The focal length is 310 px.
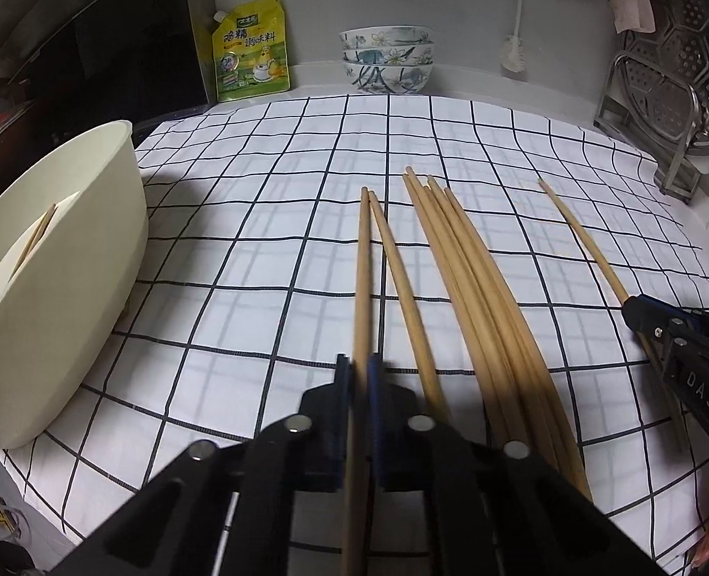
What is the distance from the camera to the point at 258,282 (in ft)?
0.531

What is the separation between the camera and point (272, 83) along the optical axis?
0.396 m

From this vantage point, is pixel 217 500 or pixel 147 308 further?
pixel 147 308

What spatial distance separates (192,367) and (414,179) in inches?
7.48

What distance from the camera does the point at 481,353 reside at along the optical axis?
0.128 metres

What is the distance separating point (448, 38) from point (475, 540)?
0.536m

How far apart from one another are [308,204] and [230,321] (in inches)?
3.84

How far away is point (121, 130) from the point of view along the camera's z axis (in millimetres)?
162

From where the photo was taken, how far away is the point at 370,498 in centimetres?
9.5

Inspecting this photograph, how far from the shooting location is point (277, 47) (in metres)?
0.361

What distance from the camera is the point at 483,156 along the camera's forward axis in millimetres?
249

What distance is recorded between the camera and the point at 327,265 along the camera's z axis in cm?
16.8

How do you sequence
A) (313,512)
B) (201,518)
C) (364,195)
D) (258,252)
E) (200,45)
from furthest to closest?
(200,45) → (364,195) → (258,252) → (313,512) → (201,518)

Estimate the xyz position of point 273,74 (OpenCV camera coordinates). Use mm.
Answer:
(-126, -330, 387)

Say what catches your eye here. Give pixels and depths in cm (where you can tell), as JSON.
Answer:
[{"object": "yellow pouch", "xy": [252, 50], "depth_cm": 36.2}, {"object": "cream tub", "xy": [44, 270]}, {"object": "checked cloth", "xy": [267, 209], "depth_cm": 20.3}]

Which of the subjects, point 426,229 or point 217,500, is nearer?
point 217,500

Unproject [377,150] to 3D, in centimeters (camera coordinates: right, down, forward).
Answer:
(2.0, -12.0, 25.2)

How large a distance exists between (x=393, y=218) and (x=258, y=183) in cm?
11.2
